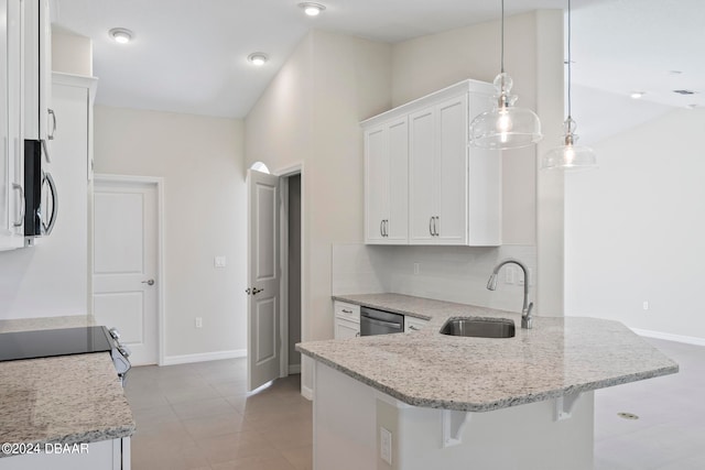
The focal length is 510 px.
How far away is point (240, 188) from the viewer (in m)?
6.31

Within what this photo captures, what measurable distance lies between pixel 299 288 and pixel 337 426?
343 cm

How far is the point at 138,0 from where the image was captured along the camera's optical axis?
3.92 meters

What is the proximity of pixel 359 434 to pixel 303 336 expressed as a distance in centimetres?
242

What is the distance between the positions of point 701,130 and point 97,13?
23.7ft

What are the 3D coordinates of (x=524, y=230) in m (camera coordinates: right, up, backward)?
(1.20, 0.03, -3.57)

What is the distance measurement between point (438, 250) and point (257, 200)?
5.83 feet

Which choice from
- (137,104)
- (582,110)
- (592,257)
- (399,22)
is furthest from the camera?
(592,257)

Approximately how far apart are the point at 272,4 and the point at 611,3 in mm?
2417

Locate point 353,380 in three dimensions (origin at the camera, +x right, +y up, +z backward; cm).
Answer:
(0, -61, -217)

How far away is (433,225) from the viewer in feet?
12.8

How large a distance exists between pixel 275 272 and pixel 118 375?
10.9 feet

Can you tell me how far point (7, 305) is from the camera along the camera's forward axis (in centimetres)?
300

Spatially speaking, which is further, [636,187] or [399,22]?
[636,187]

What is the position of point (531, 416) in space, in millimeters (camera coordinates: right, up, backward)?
(742, -754, -2131)

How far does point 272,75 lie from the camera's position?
5.29 metres

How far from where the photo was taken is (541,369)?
196 cm

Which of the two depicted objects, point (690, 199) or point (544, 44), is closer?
point (544, 44)

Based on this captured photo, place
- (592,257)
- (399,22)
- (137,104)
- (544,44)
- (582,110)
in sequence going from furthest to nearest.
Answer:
(592,257)
(582,110)
(137,104)
(399,22)
(544,44)

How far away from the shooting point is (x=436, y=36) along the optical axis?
4332 millimetres

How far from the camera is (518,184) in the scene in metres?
3.62

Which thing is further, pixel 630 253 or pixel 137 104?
pixel 630 253

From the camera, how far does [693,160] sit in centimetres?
693
